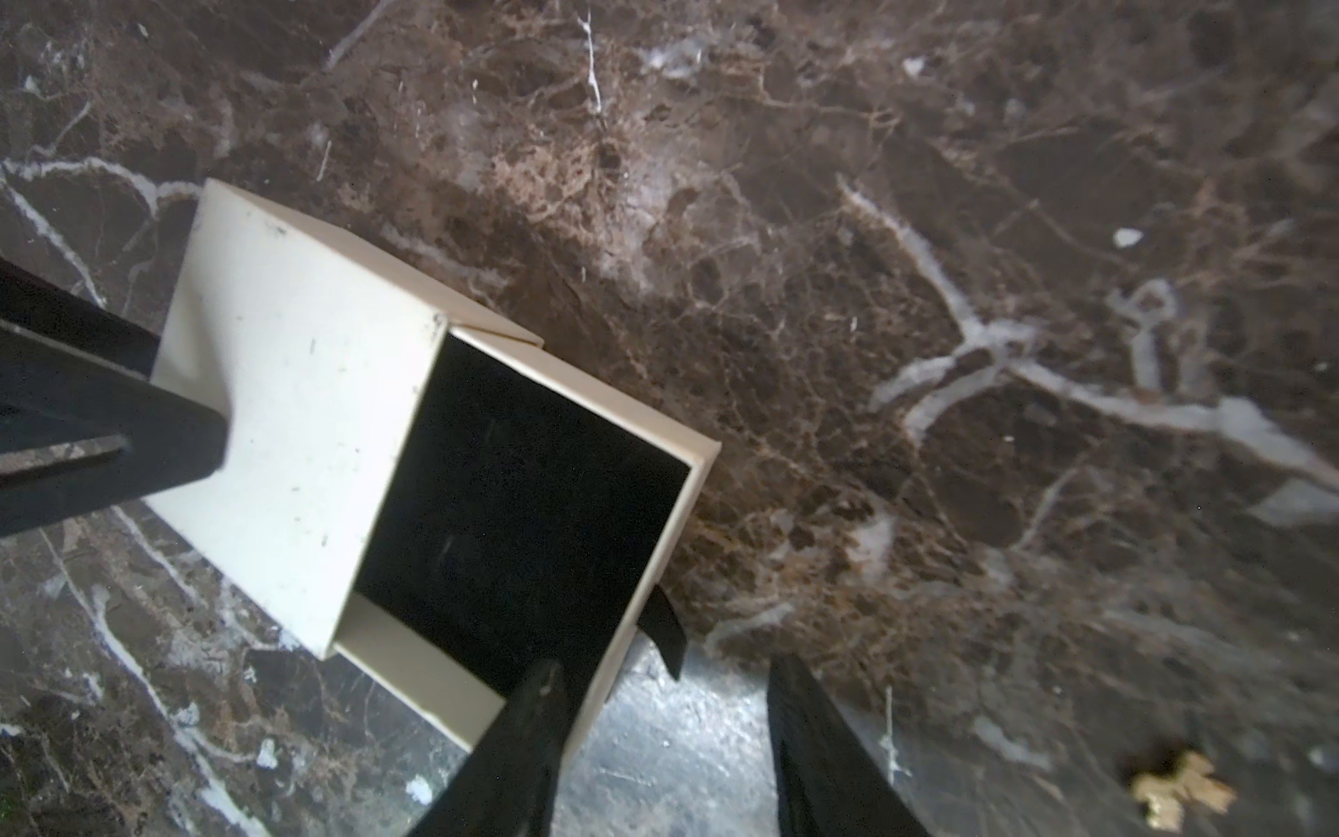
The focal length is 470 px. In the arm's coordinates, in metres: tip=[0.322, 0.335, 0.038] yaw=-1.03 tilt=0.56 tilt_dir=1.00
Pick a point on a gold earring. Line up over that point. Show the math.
Gold earring: at (1183, 786)
Where the gripper would land: (696, 634)
Offset right in the picture ≈ 0.097 m
Offset up in the picture ≈ -0.017 m
Picture right, in the arm's axes = (cos(yaw), sin(yaw)) = (cos(-1.03), sin(-1.03)) = (0.515, -0.857)
Picture up, in the arm's axes = (-sin(yaw), cos(yaw)) = (0.857, 0.515)
Move = offset right · picture right + offset up · picture up = 0.097 · (0.515, -0.857) + (-0.017) · (0.857, 0.515) = (0.035, -0.092) m
New position = tip + move = (0.322, 0.335) + (0.035, -0.092) = (0.357, 0.243) m
Distance to move = √(0.035² + (-0.092)²) = 0.098 m
Lined up already (within 0.02 m)? 0.098 ≥ 0.02, so no
